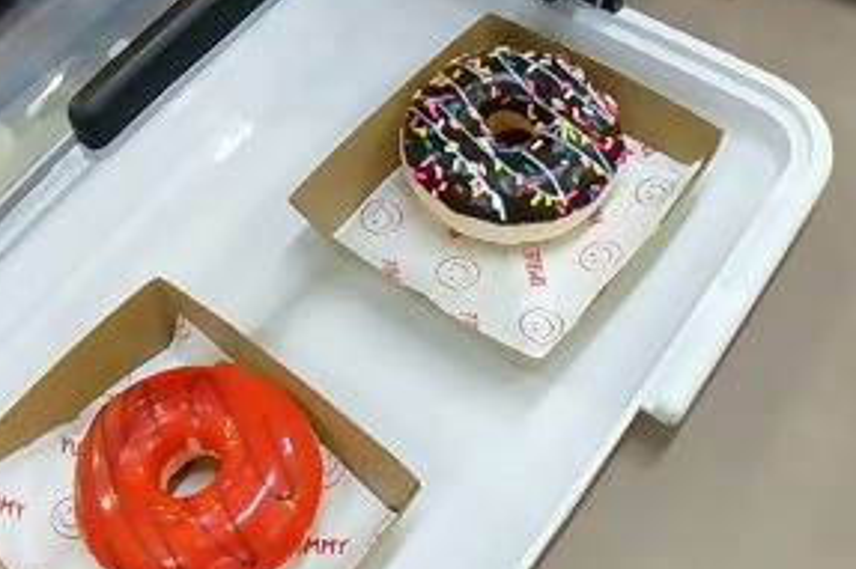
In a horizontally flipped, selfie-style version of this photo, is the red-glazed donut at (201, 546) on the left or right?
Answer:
right
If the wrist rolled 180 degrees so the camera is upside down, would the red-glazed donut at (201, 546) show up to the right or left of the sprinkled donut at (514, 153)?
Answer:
right
